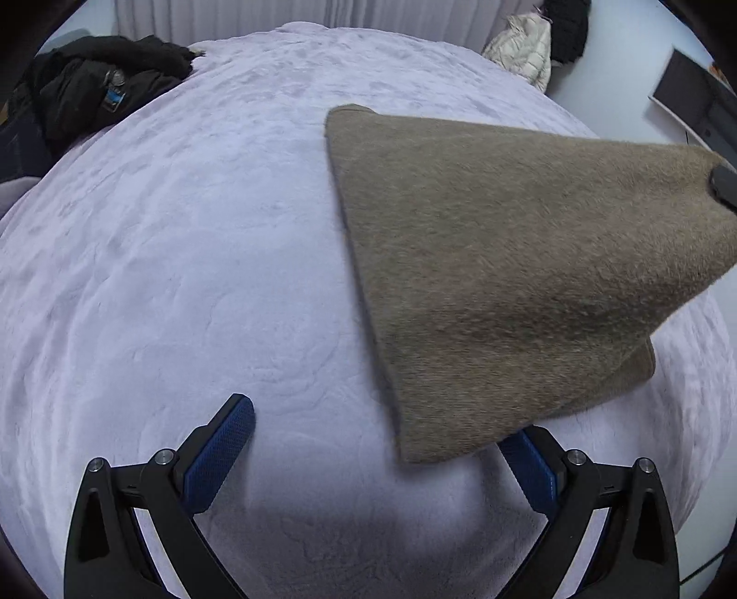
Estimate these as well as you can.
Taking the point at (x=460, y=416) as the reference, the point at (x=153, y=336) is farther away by 1.3 inches.
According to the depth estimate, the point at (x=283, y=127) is 8.8 inches from the camera.
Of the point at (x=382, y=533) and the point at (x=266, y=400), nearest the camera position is the point at (x=382, y=533).
